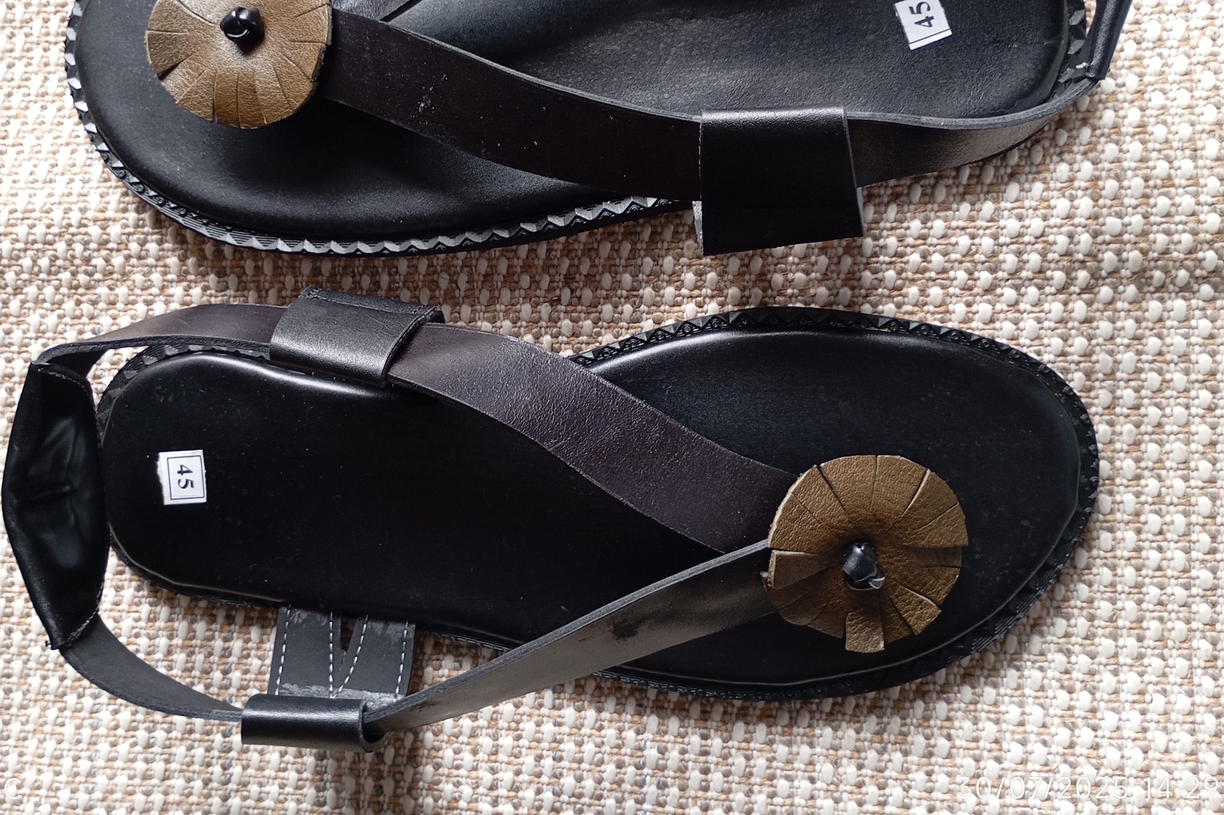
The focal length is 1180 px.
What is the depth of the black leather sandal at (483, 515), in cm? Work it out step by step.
Edges: (2, 508), (1074, 550)
True size ≈ 30.1 cm
Apparent size = √((1074 - 2)² + (550 - 508)²) = 1073 px
Depth = focal length × true size / apparent size = 1180 × 30.1 / 1073 = 33.1 cm
